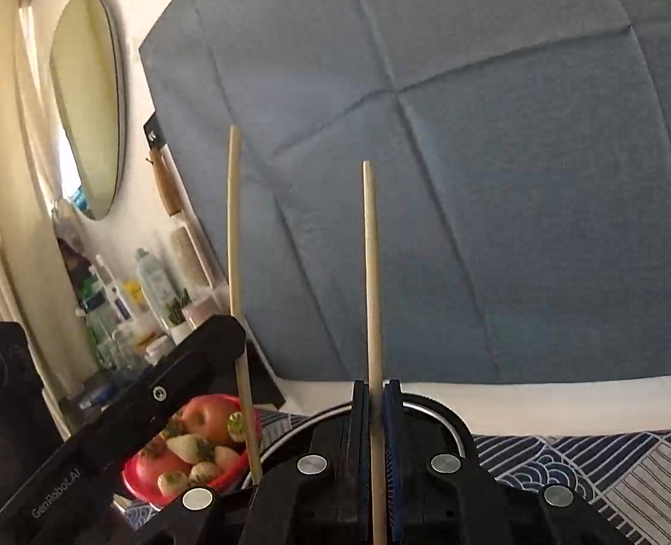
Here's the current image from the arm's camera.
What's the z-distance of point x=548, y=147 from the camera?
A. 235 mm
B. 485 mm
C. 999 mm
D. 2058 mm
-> A
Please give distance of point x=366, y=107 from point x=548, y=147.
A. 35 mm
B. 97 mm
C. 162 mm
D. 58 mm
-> C
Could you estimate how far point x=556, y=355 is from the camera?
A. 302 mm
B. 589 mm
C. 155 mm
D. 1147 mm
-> A
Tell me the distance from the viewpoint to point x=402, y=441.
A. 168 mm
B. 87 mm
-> B
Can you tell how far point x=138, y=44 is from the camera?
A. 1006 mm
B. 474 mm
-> B
